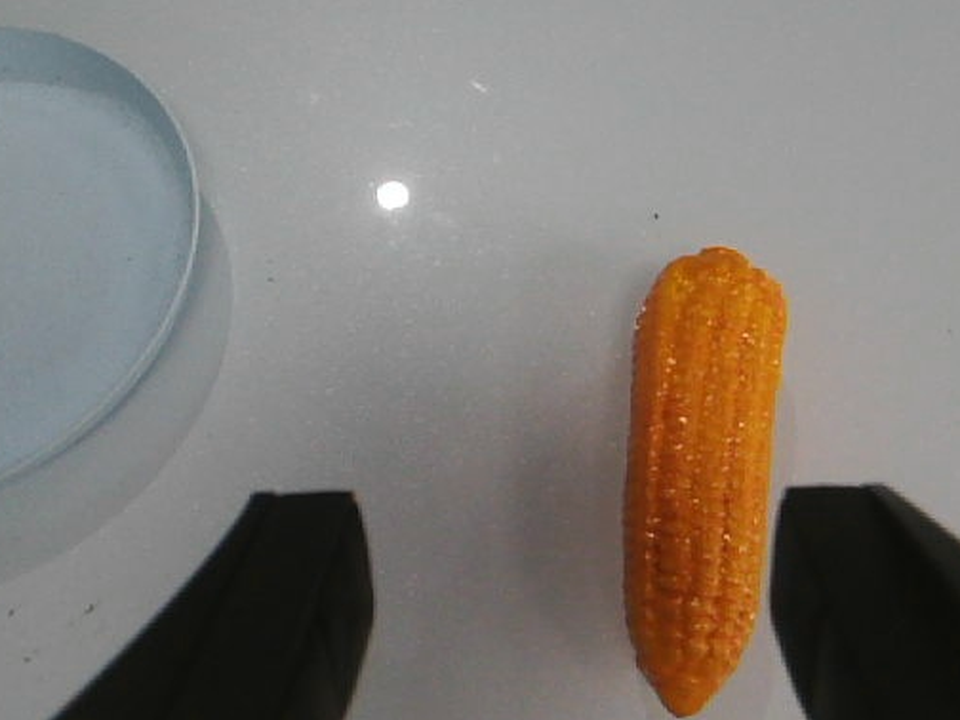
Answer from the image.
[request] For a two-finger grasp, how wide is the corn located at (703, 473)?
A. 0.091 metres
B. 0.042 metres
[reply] B
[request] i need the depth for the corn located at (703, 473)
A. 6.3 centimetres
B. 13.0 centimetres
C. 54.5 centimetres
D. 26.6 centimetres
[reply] D
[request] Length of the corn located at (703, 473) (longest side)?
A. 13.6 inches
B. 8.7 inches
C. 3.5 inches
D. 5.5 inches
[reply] D
